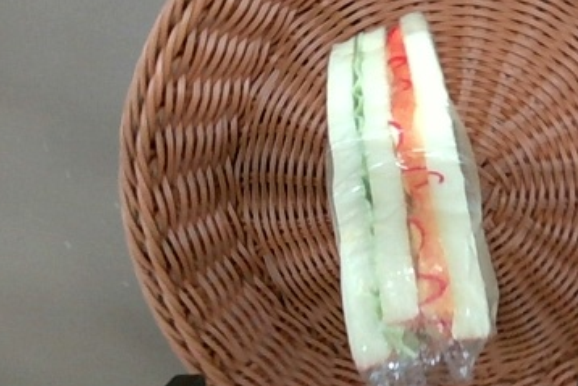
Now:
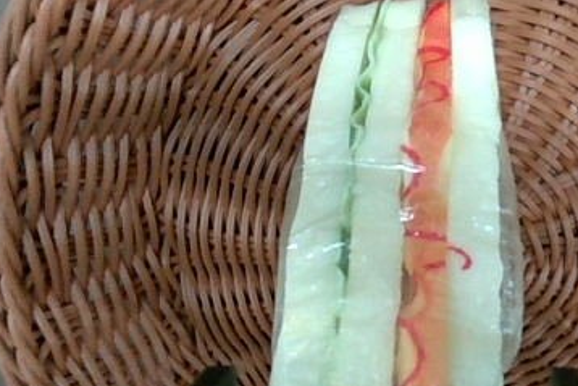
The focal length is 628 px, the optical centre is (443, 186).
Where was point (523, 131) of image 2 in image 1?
[472, 98]
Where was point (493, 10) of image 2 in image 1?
[431, 23]
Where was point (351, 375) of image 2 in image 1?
[385, 252]
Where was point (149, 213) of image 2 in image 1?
[234, 218]
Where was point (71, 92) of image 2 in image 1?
[173, 143]
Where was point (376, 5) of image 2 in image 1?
[354, 39]
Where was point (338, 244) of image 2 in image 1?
[361, 186]
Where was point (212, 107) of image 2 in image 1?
[260, 134]
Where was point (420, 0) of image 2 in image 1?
[382, 29]
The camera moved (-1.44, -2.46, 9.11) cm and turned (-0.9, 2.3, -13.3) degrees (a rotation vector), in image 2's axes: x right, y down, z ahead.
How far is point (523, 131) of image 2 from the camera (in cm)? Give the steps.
In image 1: (472, 98)
Lens distortion: small
With the camera's turn undone = (472, 98) rotated by (0.9, -2.3, 13.3) degrees = (468, 94)
Shift in x = 468 − 523 = -55 px
Pixels from centre = 468 − 443 = 25 px
Depth = (focal length × move right − pixels from centre × move ahead) / shift = (628 × (-1.44) − 25 × 9.11) / (-55) = (-904.32 − 227.75) / (-55) = -1132.07 / (-55) = 20.6 cm
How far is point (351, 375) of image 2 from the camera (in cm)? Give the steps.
In image 1: (385, 252)
Lens distortion: small
With the camera's turn undone = (385, 252) rotated by (0.9, -2.3, 13.3) degrees = (347, 224)
Shift in y = 224 − 375 = -151 px
Pixels from centre = 224 − 186 = 38 px
Depth = (focal length × move down − pixels from centre × move ahead) / shift = (628 × (-2.46) − 38 × 9.11) / (-151) = (-1544.88 − 346.18) / (-151) = -1891.06 / (-151) = 12.5 cm
